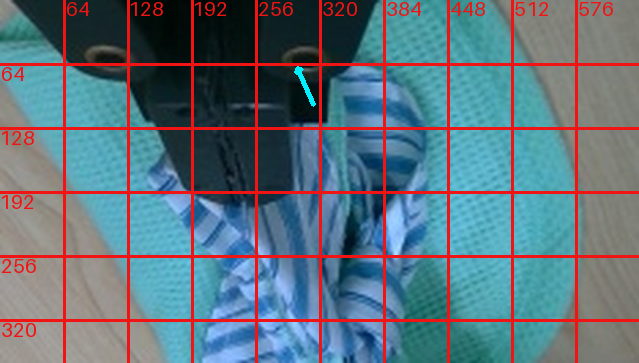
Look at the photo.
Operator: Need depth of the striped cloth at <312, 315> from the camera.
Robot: approximately 10.1 cm
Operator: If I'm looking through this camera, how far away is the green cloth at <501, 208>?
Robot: approximately 16.4 cm
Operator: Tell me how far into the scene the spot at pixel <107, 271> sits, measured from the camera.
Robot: approximately 19.1 cm
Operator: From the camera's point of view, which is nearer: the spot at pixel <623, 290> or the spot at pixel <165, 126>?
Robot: the spot at pixel <165, 126>
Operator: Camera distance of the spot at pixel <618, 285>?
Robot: approximately 17.2 cm
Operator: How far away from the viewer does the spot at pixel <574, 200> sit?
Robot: approximately 16.0 cm
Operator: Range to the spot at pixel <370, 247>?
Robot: approximately 12.6 cm
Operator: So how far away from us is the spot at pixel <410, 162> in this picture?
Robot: approximately 14.5 cm
